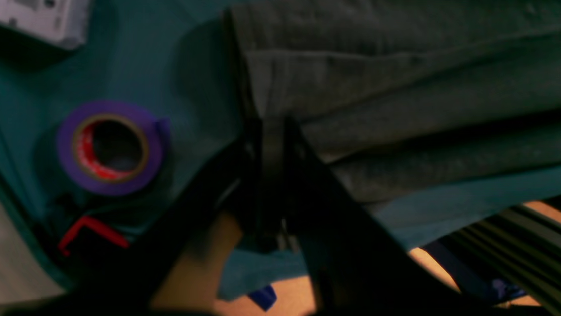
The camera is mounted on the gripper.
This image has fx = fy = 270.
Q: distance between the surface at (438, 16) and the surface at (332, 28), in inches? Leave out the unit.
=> 2
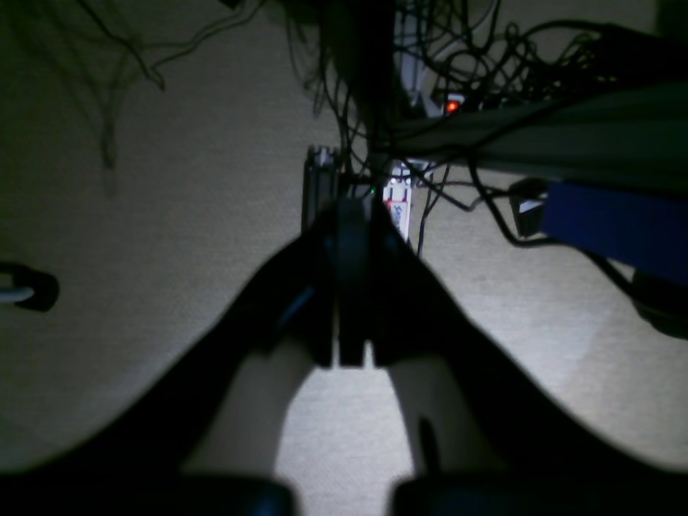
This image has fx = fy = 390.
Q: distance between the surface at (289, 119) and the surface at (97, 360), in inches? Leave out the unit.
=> 25
